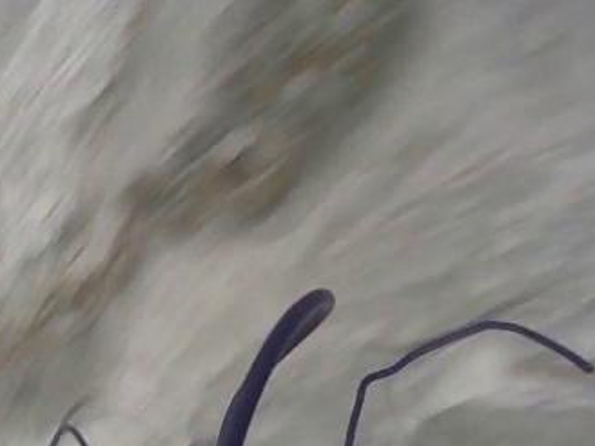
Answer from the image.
how far away is the surface at column 429, row 227 from the camera in this shot
Use millimeters.
171 mm.
Need depth of the surface at column 439, row 49 from the camera. Use millimeters.
170 mm.
What distance is there between the surface at column 392, row 203 and the surface at column 439, row 49, in millimeters?
37 mm.
Compute the depth of the surface at column 392, row 203 in camera coordinates. Use millimeters.
174 mm.
How far is the surface at column 436, row 281 from me, looking through this camera, in millimeters?
171 mm.
The surface at column 394, row 75 and the surface at column 436, row 281: distance, in millimeters?
50 mm.
